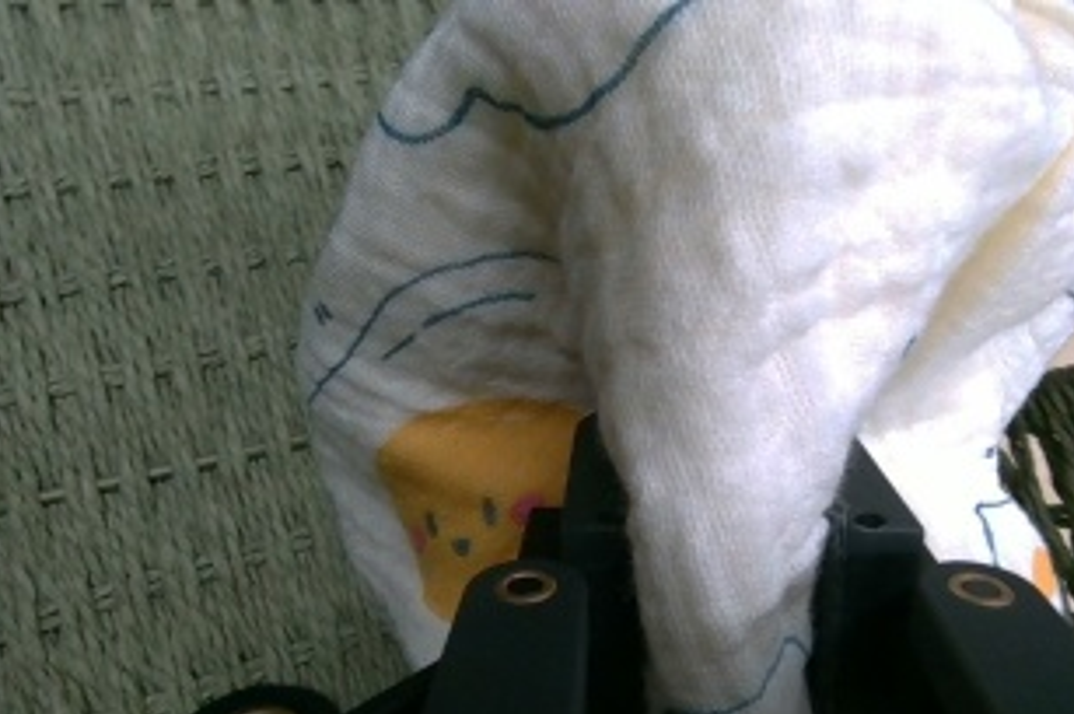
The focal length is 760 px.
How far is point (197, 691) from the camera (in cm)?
17.1
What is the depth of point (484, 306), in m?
0.093
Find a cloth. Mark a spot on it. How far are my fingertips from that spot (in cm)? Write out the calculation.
Where the fingertips would meet: at (705, 470), depth ≈ 11.4 cm
Cloth: at (750, 225), depth ≈ 7.0 cm
Forward = object depth - fingertip depth = 7.0 - 11.4 = -4.4 cm
Right of the fingertips ≈ 0.1 cm
Down from the fingertips ≈ -2.5 cm
Straight-line distance = √(forward² + right² + down²) = √((-4.4)² + 0.1² + (-2.5)²) = 5.1 cm
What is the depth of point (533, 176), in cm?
8.4
